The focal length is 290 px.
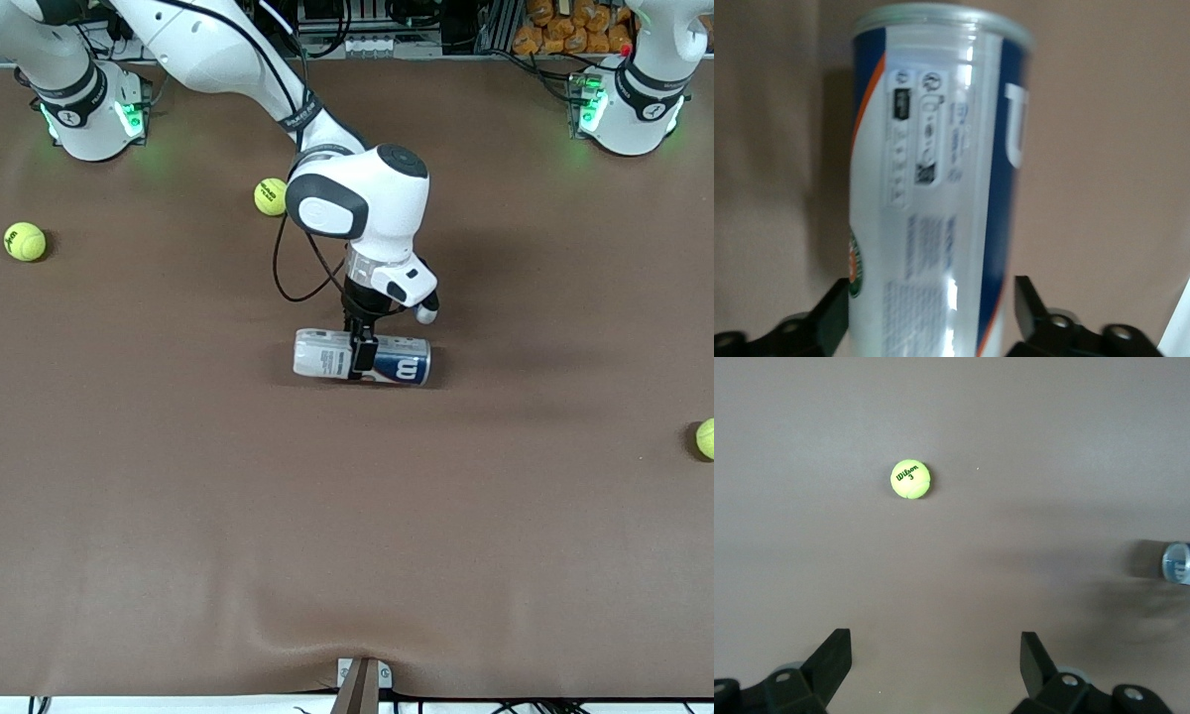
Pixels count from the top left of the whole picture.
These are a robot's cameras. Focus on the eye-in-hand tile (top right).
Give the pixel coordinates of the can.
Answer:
[938, 186]

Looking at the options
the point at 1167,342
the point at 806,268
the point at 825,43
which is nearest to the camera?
the point at 825,43

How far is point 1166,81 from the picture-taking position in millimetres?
282

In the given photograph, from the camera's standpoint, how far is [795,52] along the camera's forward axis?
15.0 centimetres

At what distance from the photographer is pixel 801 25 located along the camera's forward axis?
147mm

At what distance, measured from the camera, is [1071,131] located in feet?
0.822

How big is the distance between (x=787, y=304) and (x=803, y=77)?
0.148 meters

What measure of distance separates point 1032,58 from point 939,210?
151mm

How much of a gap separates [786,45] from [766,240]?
0.113 metres

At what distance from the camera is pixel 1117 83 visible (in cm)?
25.6

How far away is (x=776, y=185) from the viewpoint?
0.546ft

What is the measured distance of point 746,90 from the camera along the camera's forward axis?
5.76 inches

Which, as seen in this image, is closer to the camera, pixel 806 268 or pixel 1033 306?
pixel 1033 306

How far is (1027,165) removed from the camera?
0.795 ft

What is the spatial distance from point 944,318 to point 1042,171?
0.166 m

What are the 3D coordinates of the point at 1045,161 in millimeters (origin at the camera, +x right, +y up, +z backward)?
(79, 16, -250)

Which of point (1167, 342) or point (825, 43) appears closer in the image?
point (825, 43)

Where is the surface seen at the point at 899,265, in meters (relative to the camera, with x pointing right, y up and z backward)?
(-0.022, -0.035, -0.117)
